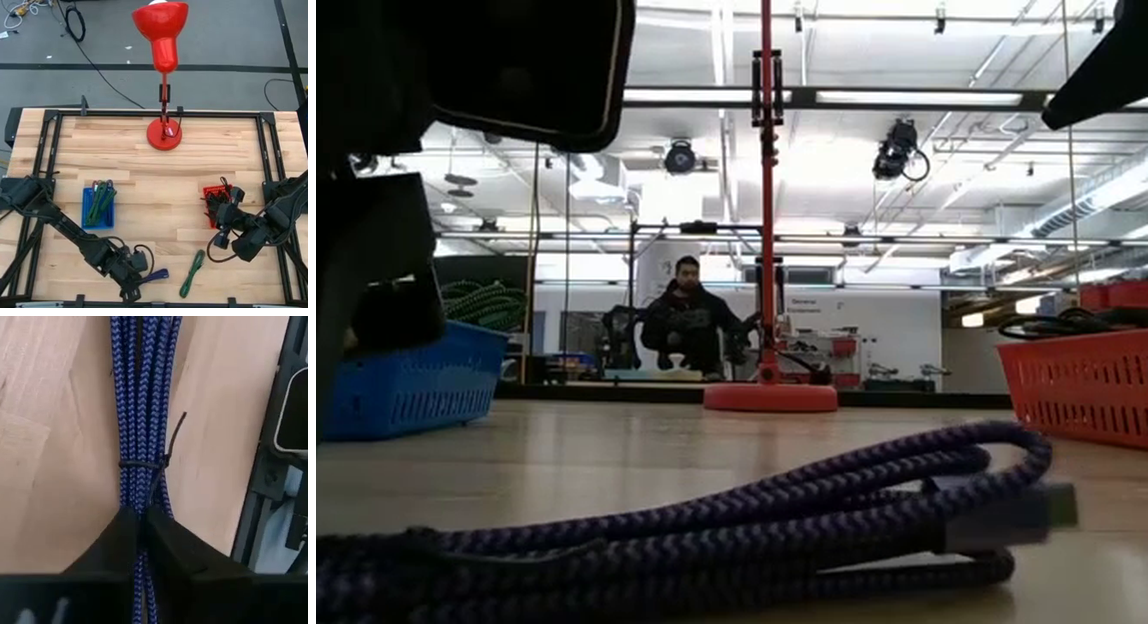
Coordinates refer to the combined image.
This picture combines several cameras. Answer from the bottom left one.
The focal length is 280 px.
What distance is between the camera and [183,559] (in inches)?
2.62

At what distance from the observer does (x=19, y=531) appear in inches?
2.90

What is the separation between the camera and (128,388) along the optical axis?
3.76 inches

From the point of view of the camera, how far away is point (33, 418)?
0.074 metres

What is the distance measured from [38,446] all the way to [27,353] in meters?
0.026

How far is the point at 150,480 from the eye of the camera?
10.2 centimetres

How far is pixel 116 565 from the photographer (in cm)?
6.1

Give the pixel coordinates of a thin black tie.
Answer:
[140, 464]

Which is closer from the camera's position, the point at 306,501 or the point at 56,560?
the point at 56,560

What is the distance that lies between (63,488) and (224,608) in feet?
0.177

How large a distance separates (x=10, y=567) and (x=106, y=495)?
36mm

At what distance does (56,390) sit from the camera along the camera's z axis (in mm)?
78

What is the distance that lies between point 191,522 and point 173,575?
2.07 inches

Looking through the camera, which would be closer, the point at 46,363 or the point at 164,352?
the point at 46,363

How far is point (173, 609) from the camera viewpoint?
0.237 feet

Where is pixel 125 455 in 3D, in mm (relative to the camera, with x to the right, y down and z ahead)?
(-10, -5, 98)

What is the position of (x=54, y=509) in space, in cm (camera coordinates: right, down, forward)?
(-3.0, 1.2, 7.9)

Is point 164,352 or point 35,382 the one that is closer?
point 35,382
